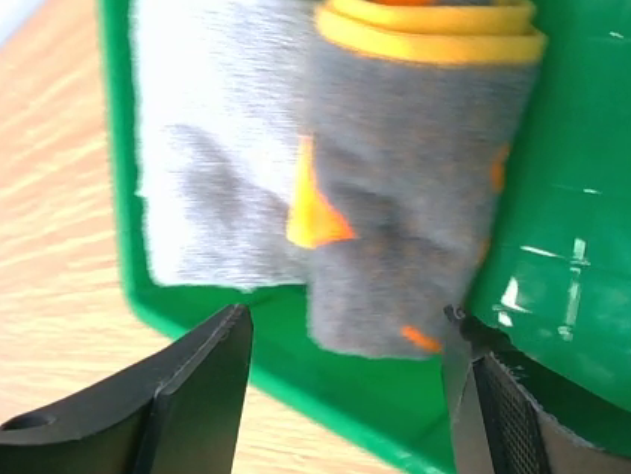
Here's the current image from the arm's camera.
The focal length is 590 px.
For this image, is the camera closer to the surface at 70,204 or not, when compared with the surface at 387,96? Write 1 for yes and 0 for no.
0

What's the distance from my viewpoint to the surface at 522,435? Use mm.
77

what is the distance from camera to the surface at 15,400 minus the distance to the surface at 566,389
Use mm.
599

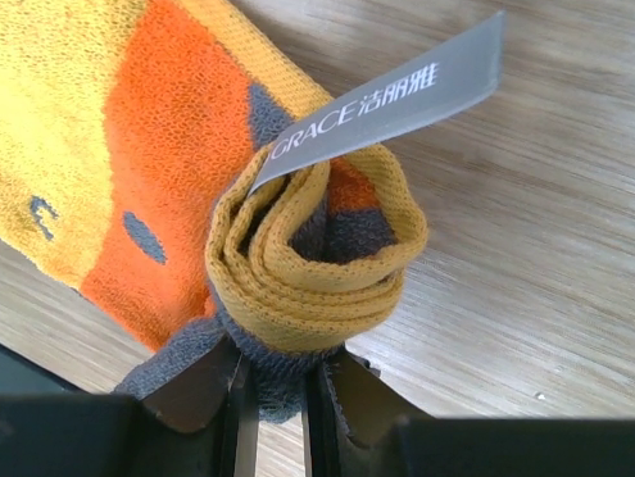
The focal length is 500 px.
For this image, is the camera closer to the surface at 384,57 or not, when compared with the surface at 68,80? Write 1 for yes and 0 for no.
1

What's the distance from my viewpoint to the surface at 10,330? Use mm.
274

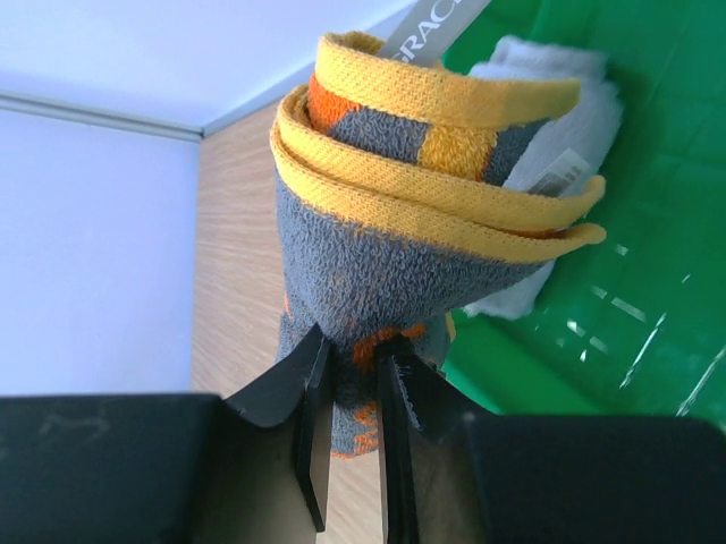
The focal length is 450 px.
For this image, is the camera closer to the surface at 246,288 or not, when compared with the surface at 144,333? Write 1 for yes and 0 for no.
1

What's the distance from my viewpoint to the surface at 703,66? Use mm.
203

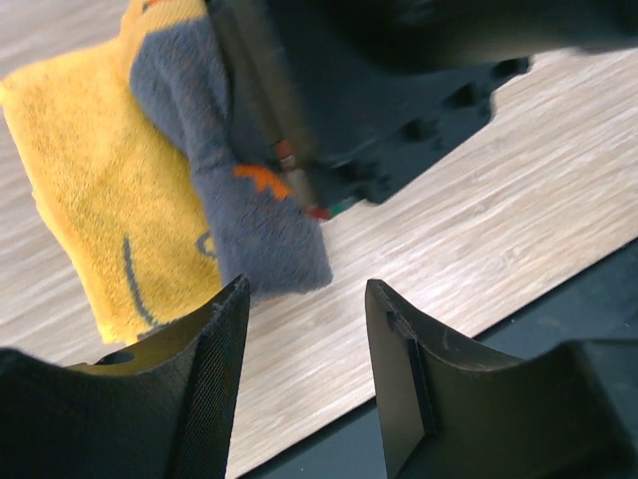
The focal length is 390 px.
For this image, is the camera closer to the surface at 79,200 or not, when compared with the surface at 602,309? Write 1 for yes and 0 for no.
1

What's the distance from my viewpoint to the surface at 253,411? Use mm.
206

